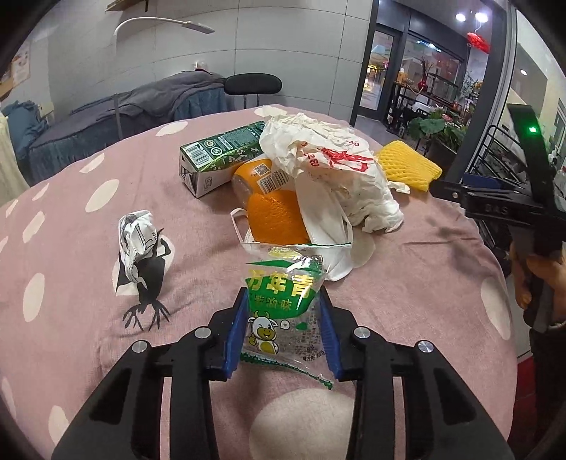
The pink spotted cloth at (407, 283) lies at roughly 15.5 centimetres from the camera.
Between pixel (434, 341) and pixel (420, 267), the one more in the foreground is pixel (434, 341).
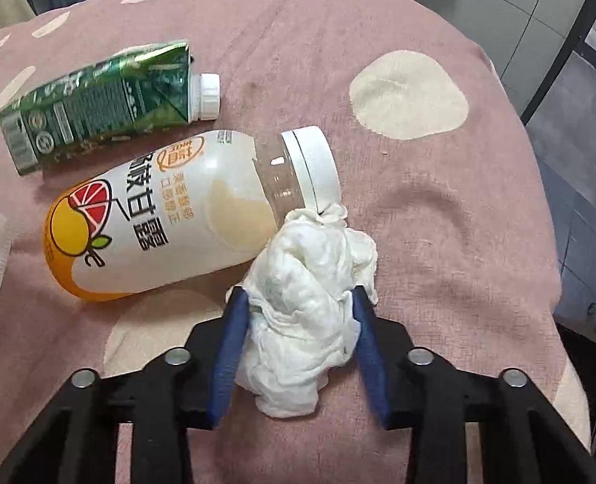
The crumpled white tissue at (309, 267) lies at roughly 10.8 centimetres from the camera.
Between the bedcover at (403, 219) and the capped drink bottle at (173, 214), the one more in the foreground is the capped drink bottle.
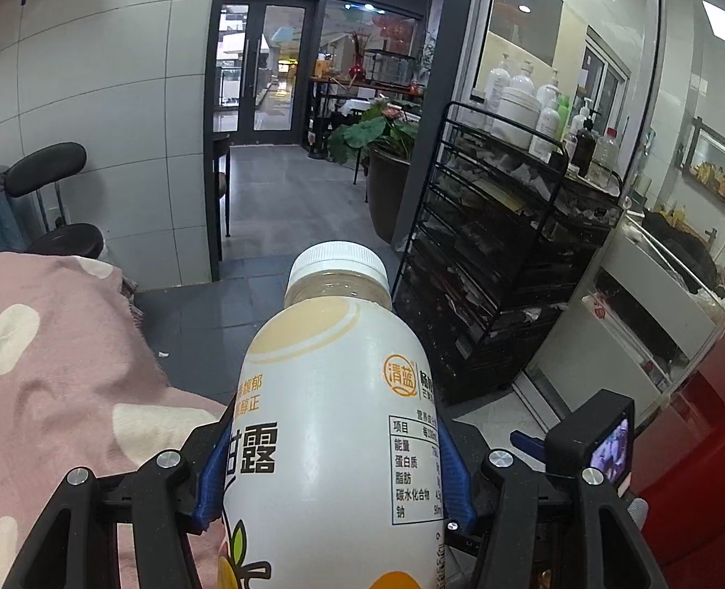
Pixel (400, 98) lies at roughly 379.6 centimetres from the camera.
Between pixel (134, 248) and pixel (102, 141), the one more in the foreground is pixel (102, 141).
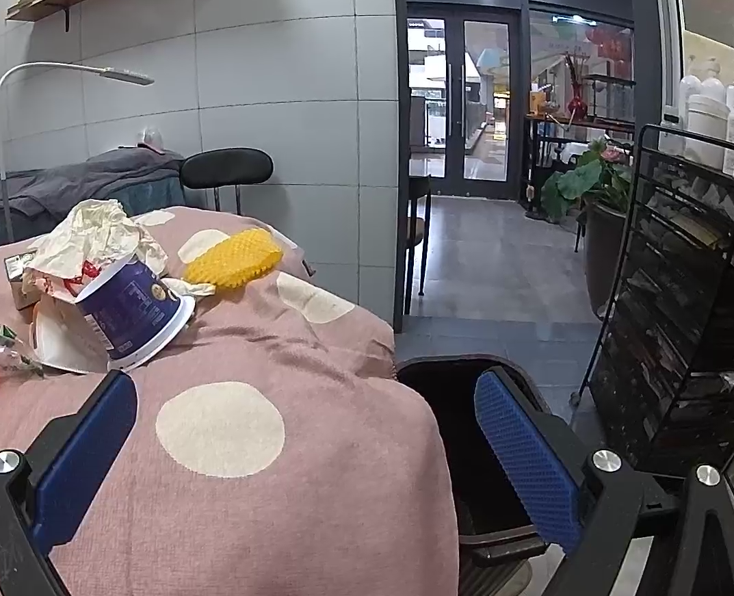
The tub at (132, 306) lies at roughly 26.1 centimetres from the camera.
Between pixel (419, 140) and the black chair at (227, 170), the one more in the foreground is the black chair at (227, 170).
